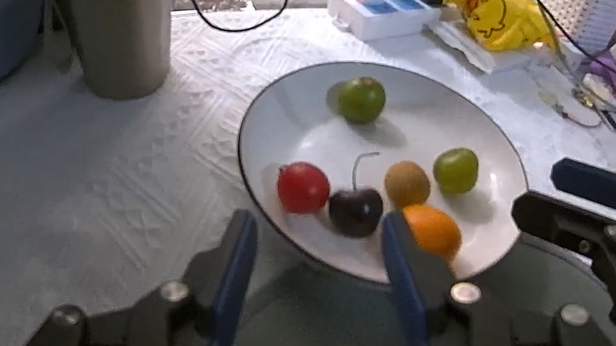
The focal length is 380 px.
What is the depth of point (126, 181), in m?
0.199
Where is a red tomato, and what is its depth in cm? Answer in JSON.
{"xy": [301, 187], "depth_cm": 18.5}
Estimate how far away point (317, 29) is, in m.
0.363
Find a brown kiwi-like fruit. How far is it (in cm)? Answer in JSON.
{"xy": [406, 183], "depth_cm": 20.2}
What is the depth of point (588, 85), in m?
0.349
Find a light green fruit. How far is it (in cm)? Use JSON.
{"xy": [456, 170], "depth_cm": 20.8}
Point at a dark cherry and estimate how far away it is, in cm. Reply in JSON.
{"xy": [356, 212], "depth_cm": 18.0}
